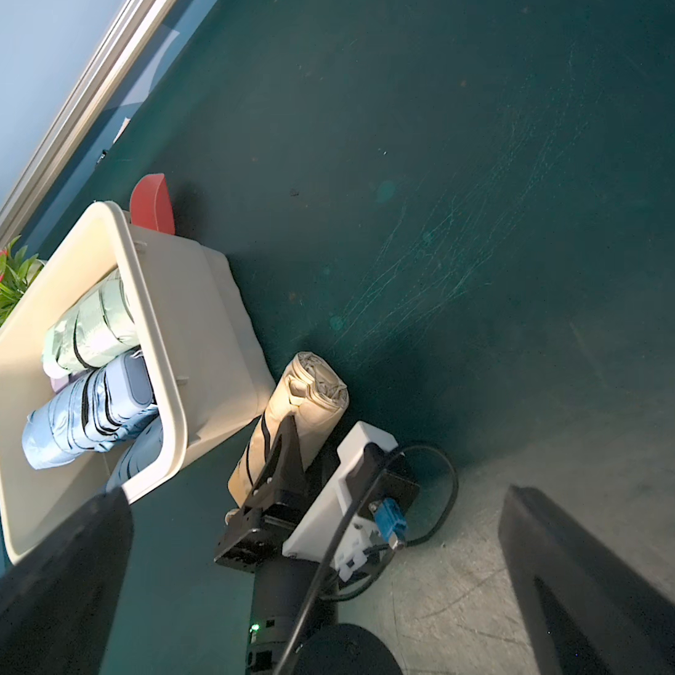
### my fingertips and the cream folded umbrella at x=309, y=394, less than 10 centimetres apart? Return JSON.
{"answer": false}

